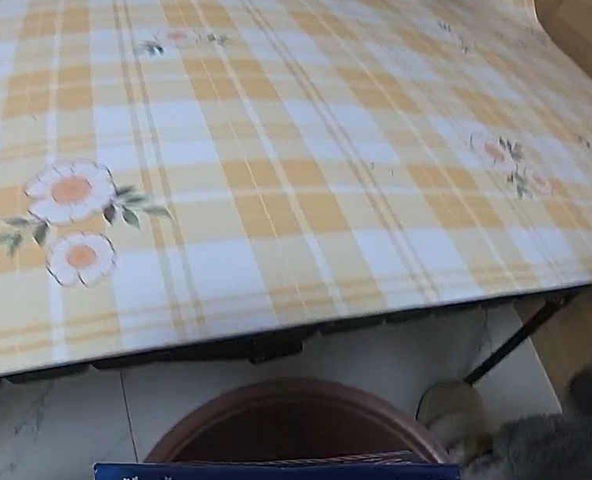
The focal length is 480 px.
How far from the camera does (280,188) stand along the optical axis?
0.736 ft

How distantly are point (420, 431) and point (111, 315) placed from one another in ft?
0.86

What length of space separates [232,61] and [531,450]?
43.8cm

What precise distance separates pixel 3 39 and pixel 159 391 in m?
0.52

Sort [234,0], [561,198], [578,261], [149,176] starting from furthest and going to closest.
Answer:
1. [234,0]
2. [561,198]
3. [578,261]
4. [149,176]

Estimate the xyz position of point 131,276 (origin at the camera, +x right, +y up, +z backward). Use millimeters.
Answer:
(-61, -12, -171)

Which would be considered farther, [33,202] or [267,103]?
[267,103]

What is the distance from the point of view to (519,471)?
0.40 metres

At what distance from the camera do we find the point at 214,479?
84mm

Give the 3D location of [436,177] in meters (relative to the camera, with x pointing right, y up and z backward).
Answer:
(0.081, 0.039, -0.271)

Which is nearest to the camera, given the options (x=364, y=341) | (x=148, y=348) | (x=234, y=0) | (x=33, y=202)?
(x=148, y=348)

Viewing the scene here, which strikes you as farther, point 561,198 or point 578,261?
point 561,198

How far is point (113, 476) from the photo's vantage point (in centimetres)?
8.4

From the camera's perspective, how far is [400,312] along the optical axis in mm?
199

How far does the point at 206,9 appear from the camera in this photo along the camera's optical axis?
35.0 centimetres

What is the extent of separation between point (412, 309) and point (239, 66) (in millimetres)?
189

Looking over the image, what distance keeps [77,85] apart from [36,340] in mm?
163

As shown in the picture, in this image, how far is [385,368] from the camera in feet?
2.46

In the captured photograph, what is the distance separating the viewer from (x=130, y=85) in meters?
0.25

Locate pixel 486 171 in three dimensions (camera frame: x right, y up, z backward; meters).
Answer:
(0.123, 0.050, -0.297)

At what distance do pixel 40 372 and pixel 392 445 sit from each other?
0.927 feet

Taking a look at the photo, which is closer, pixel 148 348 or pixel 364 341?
pixel 148 348

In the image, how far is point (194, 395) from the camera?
0.65 meters
